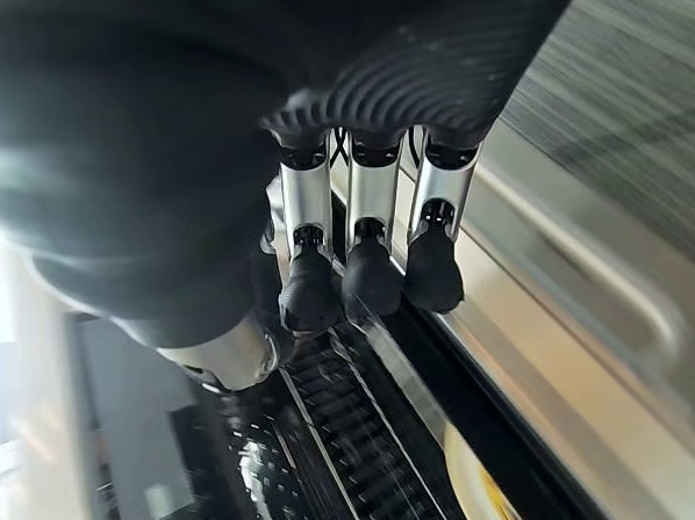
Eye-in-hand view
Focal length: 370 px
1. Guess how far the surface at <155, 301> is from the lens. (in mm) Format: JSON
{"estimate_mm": 66}
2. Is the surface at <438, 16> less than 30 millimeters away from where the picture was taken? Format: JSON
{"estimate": false}
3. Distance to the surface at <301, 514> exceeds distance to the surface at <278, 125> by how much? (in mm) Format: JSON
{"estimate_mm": 283}
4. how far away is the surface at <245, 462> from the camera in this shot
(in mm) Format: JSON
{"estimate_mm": 371}
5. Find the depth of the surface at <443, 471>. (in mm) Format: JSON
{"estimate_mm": 432}
